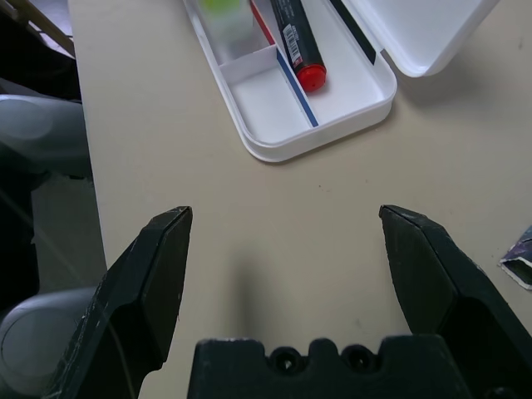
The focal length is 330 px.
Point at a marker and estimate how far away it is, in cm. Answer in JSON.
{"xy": [302, 49], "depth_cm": 18.2}
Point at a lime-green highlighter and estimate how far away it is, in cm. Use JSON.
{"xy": [228, 17], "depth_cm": 20.9}
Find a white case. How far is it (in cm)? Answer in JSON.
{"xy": [281, 122], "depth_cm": 17.9}
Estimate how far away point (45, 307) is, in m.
0.291
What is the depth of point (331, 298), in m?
0.150
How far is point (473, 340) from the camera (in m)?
0.077
